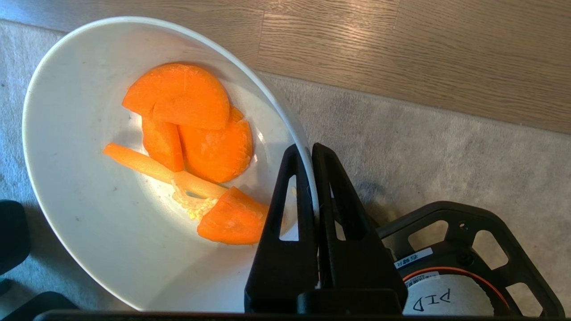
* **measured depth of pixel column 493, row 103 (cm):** 68.6
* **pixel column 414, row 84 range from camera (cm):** 70.0
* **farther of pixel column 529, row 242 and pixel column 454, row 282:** pixel column 529, row 242
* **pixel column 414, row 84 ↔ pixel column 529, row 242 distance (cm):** 53.6
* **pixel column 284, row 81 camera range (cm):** 73.8
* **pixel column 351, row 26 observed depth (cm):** 68.7
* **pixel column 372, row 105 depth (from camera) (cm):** 72.3
